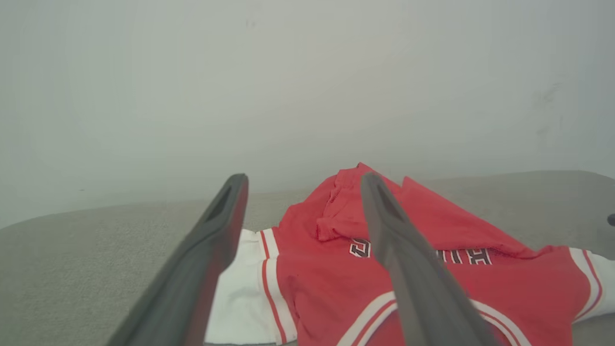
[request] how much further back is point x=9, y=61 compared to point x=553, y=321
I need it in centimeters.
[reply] 26.9 cm
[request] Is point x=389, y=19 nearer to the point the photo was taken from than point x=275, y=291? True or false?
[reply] false
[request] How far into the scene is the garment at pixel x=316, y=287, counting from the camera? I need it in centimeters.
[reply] 23.7 cm
